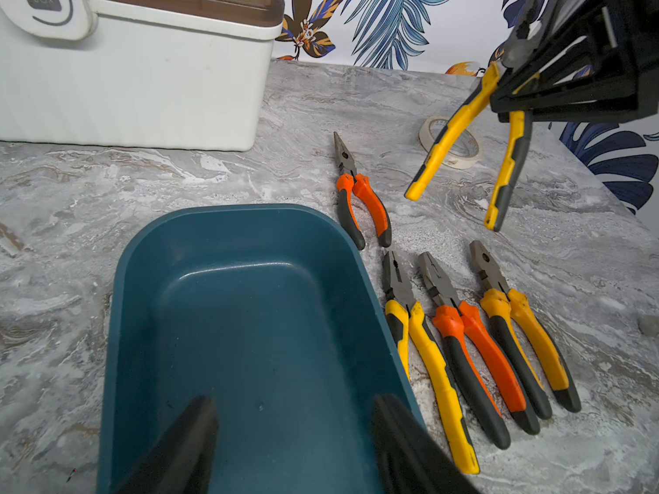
Which way is the pliers at (404,311) from the gripper, left or right?
Right
How far are the pincers' tips from the storage box at (162,79)? Roughly is fine. Say it as you would aloud.
Twenty-seven centimetres
How far forward is the pliers at (404,311), measured from the fingertips along where the gripper points? Roughly is fine. Say it as you would aloud.
Fifteen centimetres
